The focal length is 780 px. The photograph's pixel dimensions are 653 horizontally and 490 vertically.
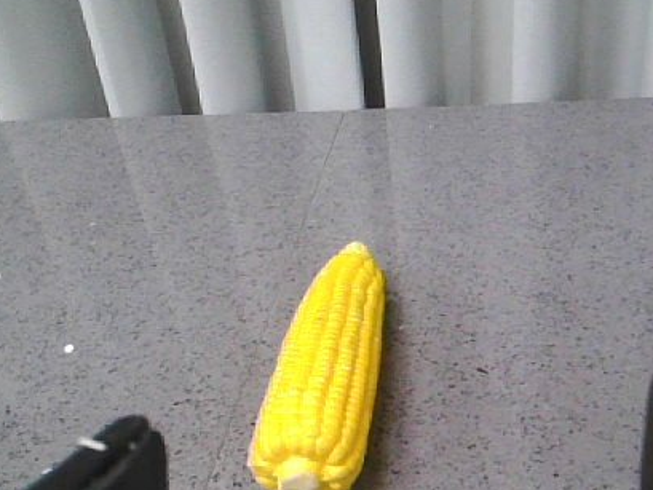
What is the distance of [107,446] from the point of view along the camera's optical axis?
4.07 inches

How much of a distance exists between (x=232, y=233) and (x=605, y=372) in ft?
0.891

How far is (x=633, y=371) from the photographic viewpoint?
0.382 metres

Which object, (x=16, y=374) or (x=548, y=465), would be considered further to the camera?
(x=16, y=374)

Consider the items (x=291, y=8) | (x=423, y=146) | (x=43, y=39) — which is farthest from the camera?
(x=43, y=39)

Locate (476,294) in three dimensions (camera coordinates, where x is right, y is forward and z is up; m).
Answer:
(0.088, 0.454, -0.029)

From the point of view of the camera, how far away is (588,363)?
1.281 ft

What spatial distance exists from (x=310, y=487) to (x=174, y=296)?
0.680 ft

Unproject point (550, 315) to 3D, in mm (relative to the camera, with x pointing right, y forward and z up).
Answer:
(124, 427, -39)

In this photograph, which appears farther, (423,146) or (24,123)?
(24,123)

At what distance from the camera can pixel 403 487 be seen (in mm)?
340

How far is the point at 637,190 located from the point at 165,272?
32.4 centimetres

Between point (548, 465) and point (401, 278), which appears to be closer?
point (548, 465)

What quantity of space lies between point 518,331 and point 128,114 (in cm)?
47.6

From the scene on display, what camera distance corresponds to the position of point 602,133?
0.617 m

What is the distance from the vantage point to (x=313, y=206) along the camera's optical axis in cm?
56.9

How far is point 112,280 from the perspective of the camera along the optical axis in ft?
1.688

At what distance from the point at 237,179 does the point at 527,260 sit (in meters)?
0.249

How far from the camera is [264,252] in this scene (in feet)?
1.715

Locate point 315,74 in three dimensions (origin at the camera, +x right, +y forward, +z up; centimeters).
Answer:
(-1.0, 71.5, 15.4)

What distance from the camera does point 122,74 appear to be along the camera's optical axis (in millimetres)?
740

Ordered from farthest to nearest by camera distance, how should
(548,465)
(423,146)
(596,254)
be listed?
1. (423,146)
2. (596,254)
3. (548,465)
